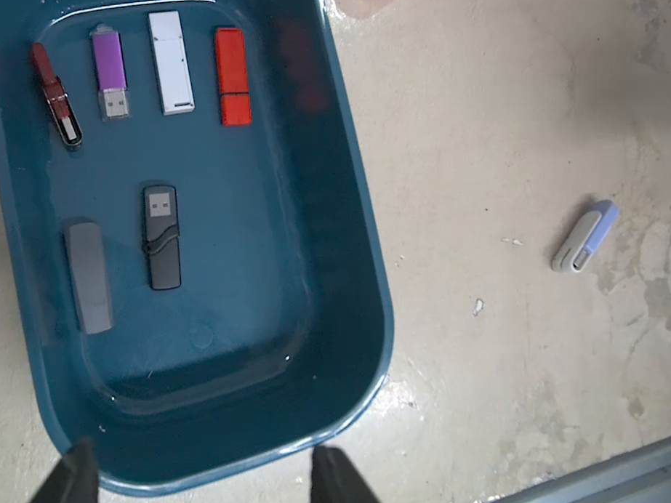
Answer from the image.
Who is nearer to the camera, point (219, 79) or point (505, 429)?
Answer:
point (219, 79)
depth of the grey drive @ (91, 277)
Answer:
23.6 cm
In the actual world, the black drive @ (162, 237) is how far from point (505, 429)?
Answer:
24.7 cm
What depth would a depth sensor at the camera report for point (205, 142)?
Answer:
27.3 cm
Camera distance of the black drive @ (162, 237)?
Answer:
25.3 cm
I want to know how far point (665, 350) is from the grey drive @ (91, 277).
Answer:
39.6 cm
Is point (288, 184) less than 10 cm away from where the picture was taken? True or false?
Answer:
false
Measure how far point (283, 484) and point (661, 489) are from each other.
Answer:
26.9 cm
